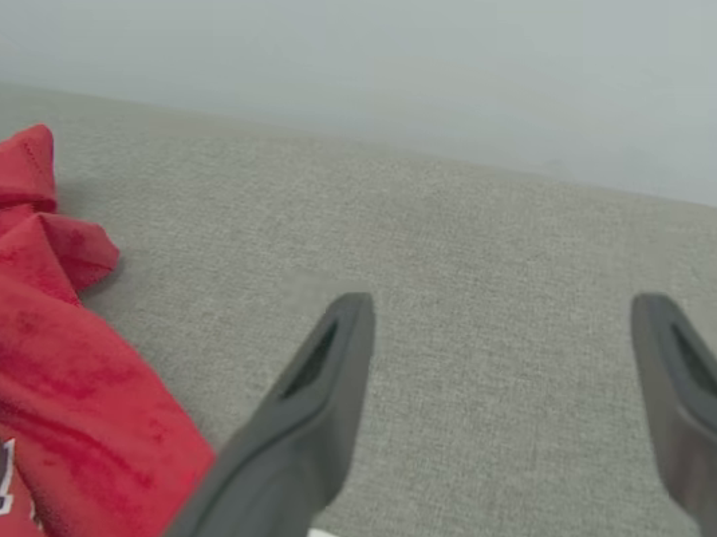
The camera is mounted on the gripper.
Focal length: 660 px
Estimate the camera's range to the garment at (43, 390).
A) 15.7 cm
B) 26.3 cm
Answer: B)
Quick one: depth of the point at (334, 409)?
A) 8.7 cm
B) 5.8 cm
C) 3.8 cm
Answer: A)
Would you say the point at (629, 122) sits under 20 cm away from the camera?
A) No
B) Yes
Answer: A)
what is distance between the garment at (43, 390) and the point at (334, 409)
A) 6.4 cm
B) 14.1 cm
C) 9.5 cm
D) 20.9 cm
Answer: D)
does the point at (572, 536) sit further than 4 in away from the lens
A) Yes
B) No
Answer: A)
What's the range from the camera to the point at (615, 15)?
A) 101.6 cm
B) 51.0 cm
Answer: B)
